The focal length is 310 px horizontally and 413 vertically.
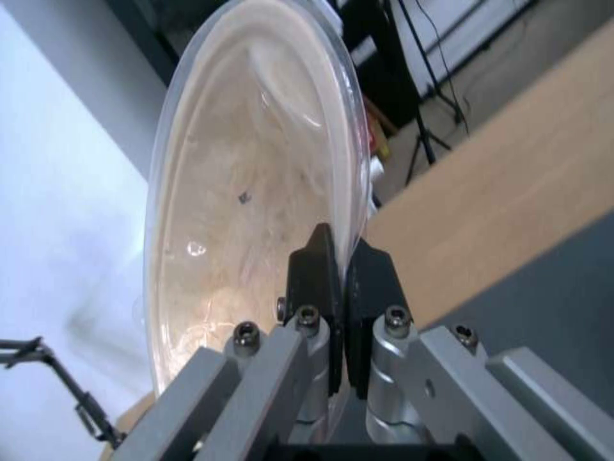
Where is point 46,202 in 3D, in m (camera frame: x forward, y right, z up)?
(0.549, -0.471, 0.039)

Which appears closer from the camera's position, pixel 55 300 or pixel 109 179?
pixel 109 179

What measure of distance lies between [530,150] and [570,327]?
8.57 inches

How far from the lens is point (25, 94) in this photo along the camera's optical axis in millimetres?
487

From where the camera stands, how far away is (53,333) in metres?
0.685

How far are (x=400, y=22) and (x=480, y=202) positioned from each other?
213.9 cm

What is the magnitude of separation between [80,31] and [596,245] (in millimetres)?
782

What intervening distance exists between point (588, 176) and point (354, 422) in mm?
330

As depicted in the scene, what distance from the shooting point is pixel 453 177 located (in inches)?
19.19

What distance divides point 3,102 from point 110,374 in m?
0.476

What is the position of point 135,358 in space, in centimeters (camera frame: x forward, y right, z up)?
(70.7, -39.8, -22.0)

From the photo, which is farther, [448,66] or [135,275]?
[448,66]

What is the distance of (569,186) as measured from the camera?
0.343 m

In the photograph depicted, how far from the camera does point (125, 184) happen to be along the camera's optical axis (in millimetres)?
543

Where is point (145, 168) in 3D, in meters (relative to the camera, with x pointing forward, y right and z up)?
(0.560, -0.297, 0.085)

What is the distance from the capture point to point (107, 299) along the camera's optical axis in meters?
0.644

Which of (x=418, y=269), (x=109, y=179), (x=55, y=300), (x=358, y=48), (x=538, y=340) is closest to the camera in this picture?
(x=538, y=340)

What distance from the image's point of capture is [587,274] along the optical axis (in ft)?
0.919

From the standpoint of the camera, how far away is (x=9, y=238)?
0.580 meters

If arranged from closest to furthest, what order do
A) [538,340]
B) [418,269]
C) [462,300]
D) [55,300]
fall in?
[538,340], [462,300], [418,269], [55,300]

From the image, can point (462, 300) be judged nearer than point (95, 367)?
Yes

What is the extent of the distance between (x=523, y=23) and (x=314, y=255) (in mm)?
2680

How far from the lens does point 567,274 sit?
291mm
